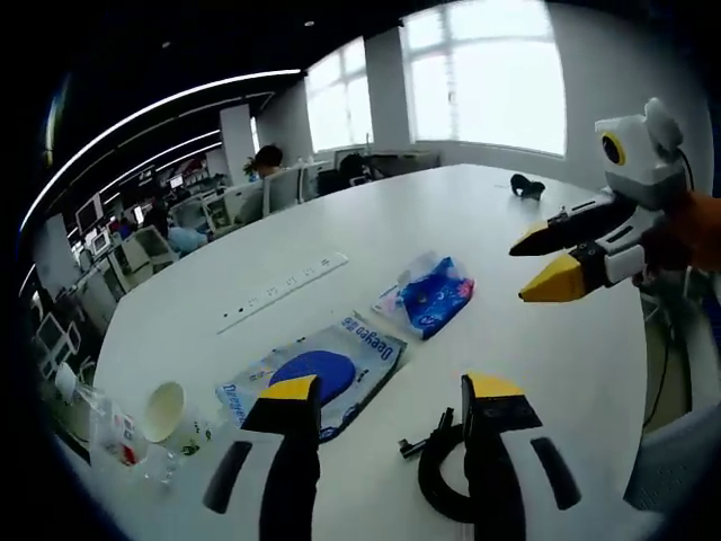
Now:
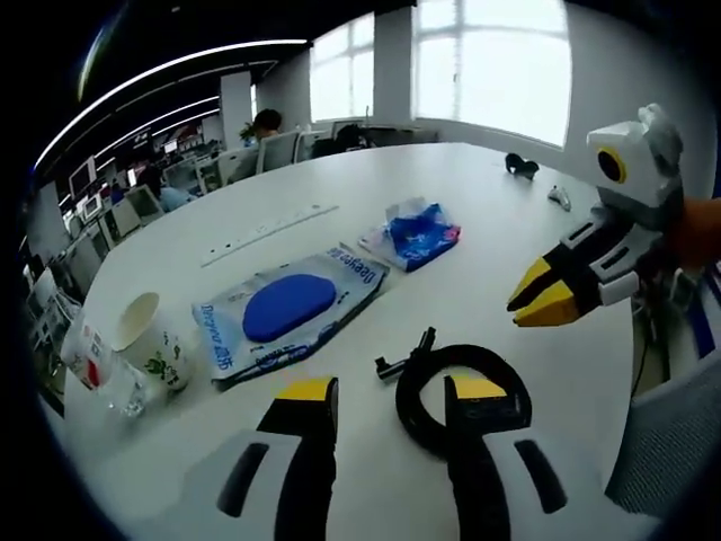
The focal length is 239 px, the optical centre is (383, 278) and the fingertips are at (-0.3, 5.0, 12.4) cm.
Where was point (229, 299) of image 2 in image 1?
[250, 378]
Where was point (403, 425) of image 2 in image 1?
[425, 497]
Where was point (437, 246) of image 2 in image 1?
[452, 306]
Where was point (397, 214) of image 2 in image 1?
[409, 280]
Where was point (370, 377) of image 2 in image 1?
[394, 457]
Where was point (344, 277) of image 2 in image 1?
[361, 354]
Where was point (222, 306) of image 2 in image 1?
[244, 385]
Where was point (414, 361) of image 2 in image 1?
[433, 440]
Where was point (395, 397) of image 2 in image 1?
[418, 473]
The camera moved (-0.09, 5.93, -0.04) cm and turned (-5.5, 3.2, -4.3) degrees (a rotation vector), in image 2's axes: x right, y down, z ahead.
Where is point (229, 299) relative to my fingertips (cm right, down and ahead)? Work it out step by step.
Same point in image 1: (250, 378)
Lens distortion: too large to triangulate
Depth ~ 23.5 cm
Right of the camera ~ -18.0 cm
Down from the camera ~ 2.4 cm
From the fingertips = (right, down, depth) - fingertips = (-18.0, 2.4, 23.5) - (-0.3, 5.0, 12.4) = (-17.7, -2.6, 11.1) cm
Is that point where the fingertips would close? no
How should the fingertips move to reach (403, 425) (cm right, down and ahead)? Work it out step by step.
Same point in image 1: (425, 497)
Lens distortion: too large to triangulate
Depth ~ 15.3 cm
Right of the camera ~ 1.5 cm
Down from the camera ~ 10.9 cm
From the fingertips = (right, down, depth) - fingertips = (1.5, 10.9, 15.3) - (-0.3, 5.0, 12.4) = (1.8, 5.9, 2.9) cm
Is that point where the fingertips would close? no
